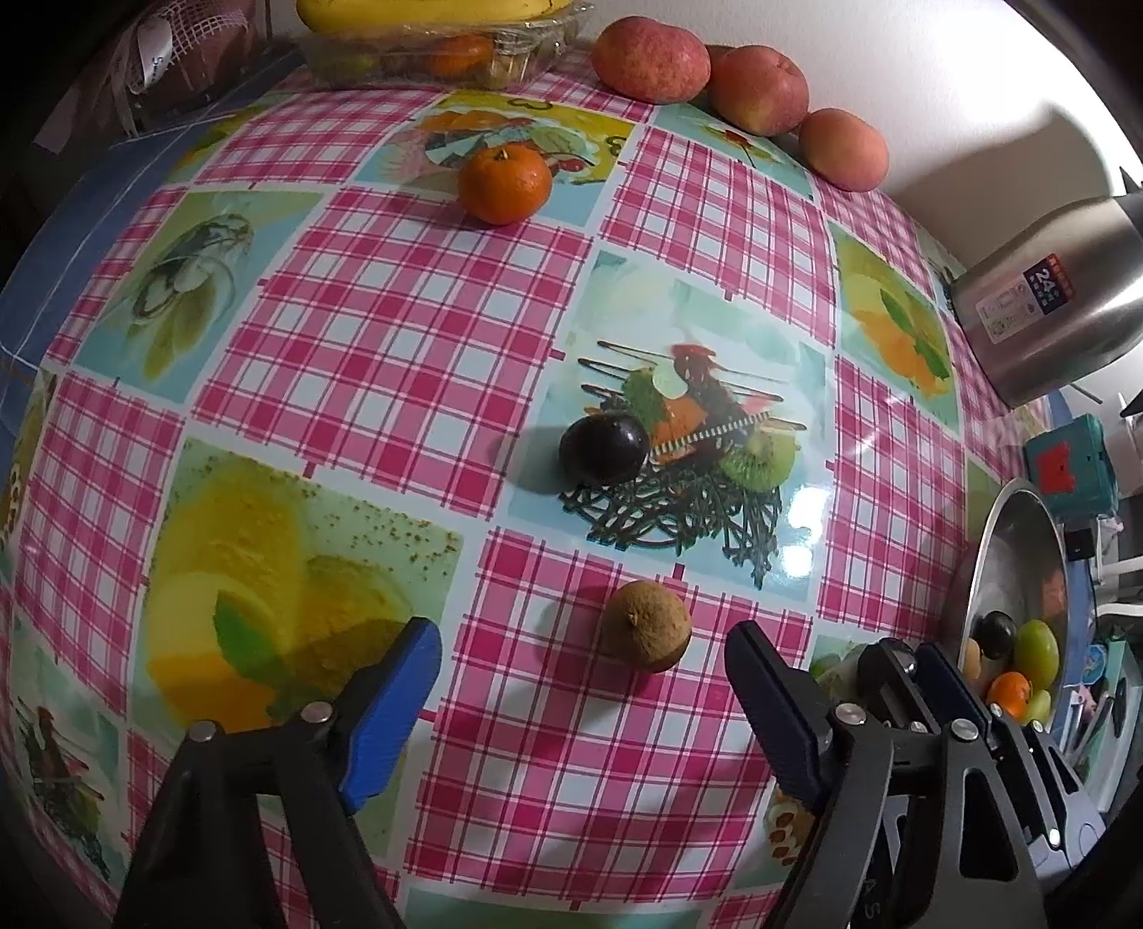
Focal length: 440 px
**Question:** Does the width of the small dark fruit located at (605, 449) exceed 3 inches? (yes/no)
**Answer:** no

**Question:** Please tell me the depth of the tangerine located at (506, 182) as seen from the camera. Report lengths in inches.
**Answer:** 5.0 inches

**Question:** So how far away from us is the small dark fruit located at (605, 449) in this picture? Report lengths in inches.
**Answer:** 4.8 inches

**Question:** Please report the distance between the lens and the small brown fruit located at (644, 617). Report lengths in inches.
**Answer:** 4.5 inches

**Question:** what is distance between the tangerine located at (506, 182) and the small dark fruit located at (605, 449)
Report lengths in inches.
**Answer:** 4.3 inches

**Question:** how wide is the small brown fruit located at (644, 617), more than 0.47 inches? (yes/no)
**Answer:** yes

